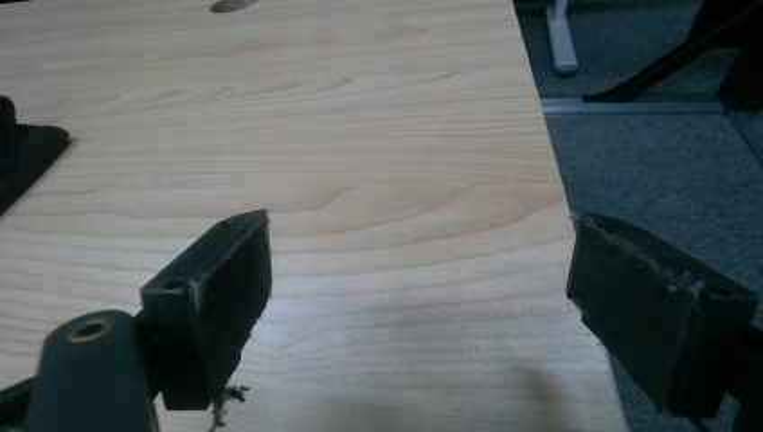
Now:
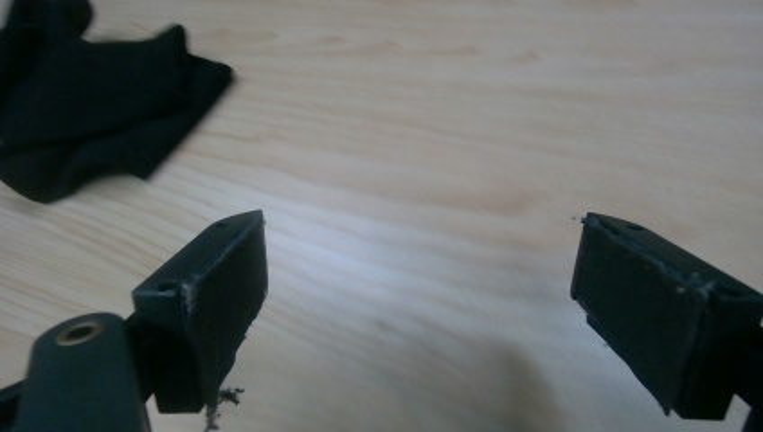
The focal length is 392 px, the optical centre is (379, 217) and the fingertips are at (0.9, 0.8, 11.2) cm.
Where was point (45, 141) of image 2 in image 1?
out of view
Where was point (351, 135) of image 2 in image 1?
[184, 171]
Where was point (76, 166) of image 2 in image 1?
out of view
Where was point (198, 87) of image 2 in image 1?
[22, 152]
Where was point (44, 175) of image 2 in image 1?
out of view
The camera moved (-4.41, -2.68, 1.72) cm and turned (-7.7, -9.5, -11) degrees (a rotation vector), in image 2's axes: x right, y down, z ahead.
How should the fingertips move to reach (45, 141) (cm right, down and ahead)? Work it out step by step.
Same point in image 1: out of view, so can't triangulate
Depth ~ 20.0 cm
Right of the camera ~ -17.2 cm
Down from the camera ~ -3.9 cm
Offset = (right, down, depth) - fingertips = (-17.2, -3.9, 20.0) - (0.9, 0.8, 11.2) = (-18.1, -4.7, 8.8) cm
Between the fingers? no
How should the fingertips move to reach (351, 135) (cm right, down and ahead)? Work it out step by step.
Same point in image 1: (184, 171)
Lens distortion: small
Without the rotation = (184, 171) rotated by (7.7, 9.5, 11) degrees = (271, 92)
Parallax in x = 271 - 351 = -80 px
Pixels from centre = 271 - 379 = -108 px
Depth = (focal length * move right - pixels from centre * move ahead) / parallax = (392 * (-4.41) - (-108) * 1.72) / (-80) = (-1728.72 - (-185.76)) / (-80) = -1542.96 / (-80) = 19.3 cm
Right of the camera = (x - centre x) * depth / focal length = (351 - 379) * 19.3 / 392 = -1.4 cm
Down from the camera = (y - centre y) * depth / focal length = (135 - 217) * 19.3 / 392 = -4.0 cm
Offset = (right, down, depth) - fingertips = (-1.4, -4.0, 19.3) - (0.9, 0.8, 11.2) = (-2.3, -4.8, 8.1) cm
Between the fingers? no
